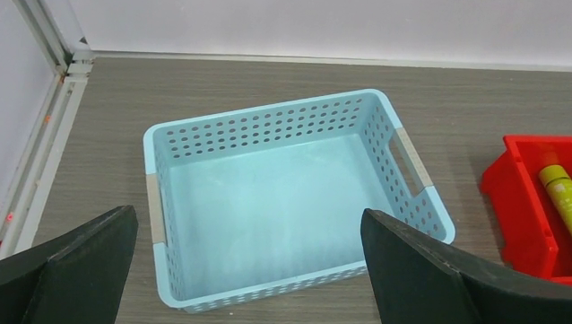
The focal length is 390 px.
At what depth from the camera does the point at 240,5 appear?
1.857 ft

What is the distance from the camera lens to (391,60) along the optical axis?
0.648 meters

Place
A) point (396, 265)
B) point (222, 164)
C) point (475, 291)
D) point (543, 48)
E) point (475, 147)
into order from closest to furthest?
point (475, 291), point (396, 265), point (222, 164), point (475, 147), point (543, 48)

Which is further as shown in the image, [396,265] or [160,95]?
[160,95]

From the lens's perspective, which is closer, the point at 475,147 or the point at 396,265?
the point at 396,265

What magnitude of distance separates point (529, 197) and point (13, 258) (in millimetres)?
476

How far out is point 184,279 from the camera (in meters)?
0.427

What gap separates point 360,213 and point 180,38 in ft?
1.274

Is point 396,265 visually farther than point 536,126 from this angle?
No

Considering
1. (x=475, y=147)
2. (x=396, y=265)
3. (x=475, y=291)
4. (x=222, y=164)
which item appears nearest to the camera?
(x=475, y=291)

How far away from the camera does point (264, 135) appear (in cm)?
50.5

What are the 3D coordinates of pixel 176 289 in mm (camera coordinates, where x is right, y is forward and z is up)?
(-108, 370, -125)

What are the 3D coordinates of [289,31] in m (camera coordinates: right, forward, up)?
(0.004, 0.608, 0.202)

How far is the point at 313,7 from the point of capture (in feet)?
1.884

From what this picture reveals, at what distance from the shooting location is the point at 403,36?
62.0 centimetres

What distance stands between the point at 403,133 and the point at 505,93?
271 mm

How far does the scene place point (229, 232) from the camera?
461 millimetres

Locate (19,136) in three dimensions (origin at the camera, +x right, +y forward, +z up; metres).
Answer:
(-0.393, 0.538, 0.037)

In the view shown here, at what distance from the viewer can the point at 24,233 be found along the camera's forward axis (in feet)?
1.455

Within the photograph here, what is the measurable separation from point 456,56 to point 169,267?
55.7cm

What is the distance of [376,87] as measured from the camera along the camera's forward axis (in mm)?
613

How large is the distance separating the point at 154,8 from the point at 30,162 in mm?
290

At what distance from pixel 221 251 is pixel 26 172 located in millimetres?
315
